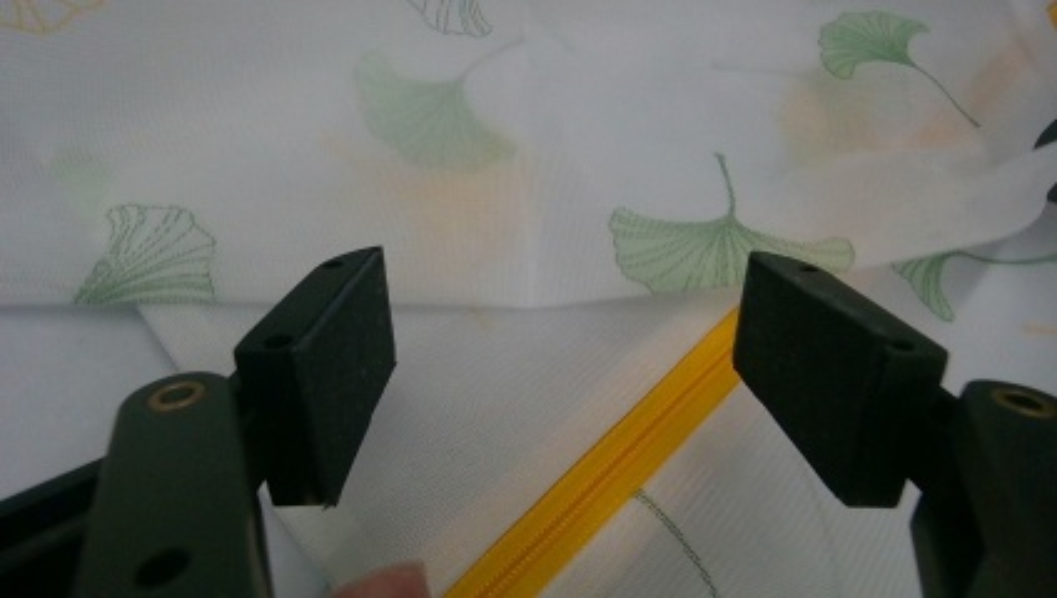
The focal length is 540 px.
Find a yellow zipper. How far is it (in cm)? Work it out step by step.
Location: (624, 449)
Edges: (588, 452), (632, 496)
Size in pixels = √((632 − 588)² + (496 − 452)²) = 62 px
Physical size ≈ 1.3 cm
Distance from the camera = focal length × physical size / size in pixels = 540 × 1.3 / 62 = 11.3 cm
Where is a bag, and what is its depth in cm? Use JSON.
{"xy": [524, 150], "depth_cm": 15.9}
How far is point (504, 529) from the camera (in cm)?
11.3
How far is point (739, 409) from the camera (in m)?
0.130
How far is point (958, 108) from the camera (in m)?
0.187
